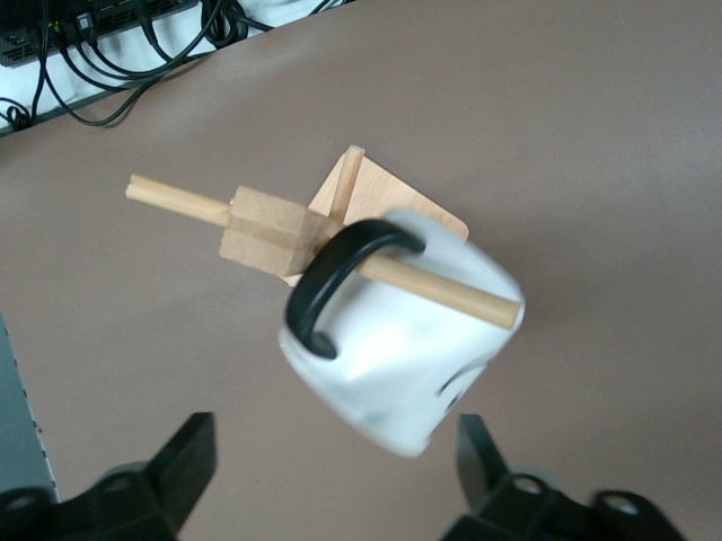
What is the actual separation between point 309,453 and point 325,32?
0.47m

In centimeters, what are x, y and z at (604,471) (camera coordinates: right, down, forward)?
(25.5, 21.0, 46.2)

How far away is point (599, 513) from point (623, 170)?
445mm

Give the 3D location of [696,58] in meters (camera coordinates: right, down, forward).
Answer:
(0.334, -0.219, 0.437)

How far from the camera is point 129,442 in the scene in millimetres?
526

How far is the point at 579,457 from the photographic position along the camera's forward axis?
46.5 cm

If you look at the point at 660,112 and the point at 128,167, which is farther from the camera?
the point at 128,167

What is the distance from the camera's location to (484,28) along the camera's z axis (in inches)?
18.14

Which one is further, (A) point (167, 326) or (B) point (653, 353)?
(A) point (167, 326)

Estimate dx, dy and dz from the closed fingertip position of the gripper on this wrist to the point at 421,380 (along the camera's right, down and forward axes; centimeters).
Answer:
(3.5, -1.6, 2.6)

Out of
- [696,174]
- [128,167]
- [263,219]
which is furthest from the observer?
[128,167]

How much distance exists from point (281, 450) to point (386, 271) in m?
0.41

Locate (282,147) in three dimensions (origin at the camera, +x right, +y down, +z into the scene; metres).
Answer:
(-0.092, -0.144, 0.491)

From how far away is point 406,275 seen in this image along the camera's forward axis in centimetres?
16.0

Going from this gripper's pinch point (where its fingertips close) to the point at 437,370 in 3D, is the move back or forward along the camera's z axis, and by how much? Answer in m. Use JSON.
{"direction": "forward", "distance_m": 0.024}

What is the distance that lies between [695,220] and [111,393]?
0.68 metres

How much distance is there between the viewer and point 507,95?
0.46m

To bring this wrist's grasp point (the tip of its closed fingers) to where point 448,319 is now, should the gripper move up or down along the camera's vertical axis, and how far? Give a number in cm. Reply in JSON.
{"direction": "up", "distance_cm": 4.4}

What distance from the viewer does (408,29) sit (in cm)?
47.0

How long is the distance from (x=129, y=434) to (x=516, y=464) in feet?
1.49

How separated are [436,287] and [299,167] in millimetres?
371

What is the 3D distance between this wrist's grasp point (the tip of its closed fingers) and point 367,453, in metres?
0.36

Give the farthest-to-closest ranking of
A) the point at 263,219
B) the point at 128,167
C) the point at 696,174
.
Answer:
the point at 128,167
the point at 696,174
the point at 263,219

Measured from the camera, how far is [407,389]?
0.628 feet

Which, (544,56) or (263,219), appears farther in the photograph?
(544,56)

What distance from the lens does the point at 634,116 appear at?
44.6 cm

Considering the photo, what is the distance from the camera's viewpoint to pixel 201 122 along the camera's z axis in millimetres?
502
